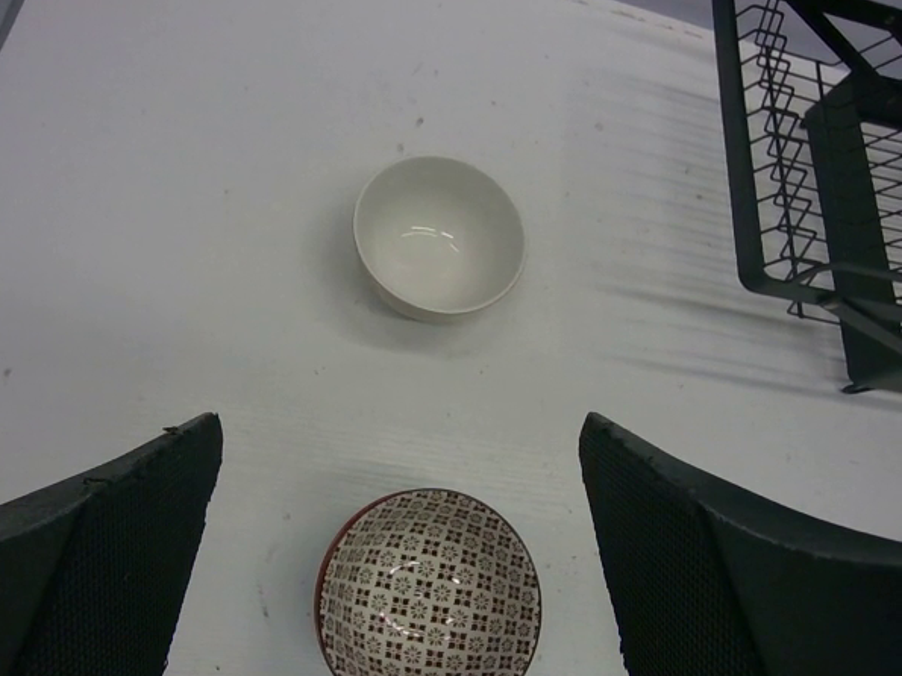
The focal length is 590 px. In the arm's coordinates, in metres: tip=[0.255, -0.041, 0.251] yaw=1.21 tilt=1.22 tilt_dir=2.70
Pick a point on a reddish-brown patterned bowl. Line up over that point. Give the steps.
Reddish-brown patterned bowl: pixel (429, 604)
Spot straight below the gripper: (340, 526)
Offset right in the picture ≈ 0.058 m
Offset up in the picture ≈ -0.039 m
Picture right, in the arm's axes = (cos(yaw), sin(yaw)) = (cos(1.21), sin(1.21)) = (0.353, 0.936)
Picture up, in the arm's axes = (-sin(yaw), cos(yaw)) = (-0.936, 0.353)
Move = offset right × picture right + offset up × picture up = 0.058 × (0.353, 0.936) + (-0.039) × (-0.936, 0.353) = (0.057, 0.041) m
Goal = tip + move = (0.255, -0.041) + (0.057, 0.041) = (0.312, 0.000) m
Distance to move = √(0.057² + 0.041²) = 0.070 m
Lined up to begin with (within 0.02 m)? 0.070 ≥ 0.02, so no
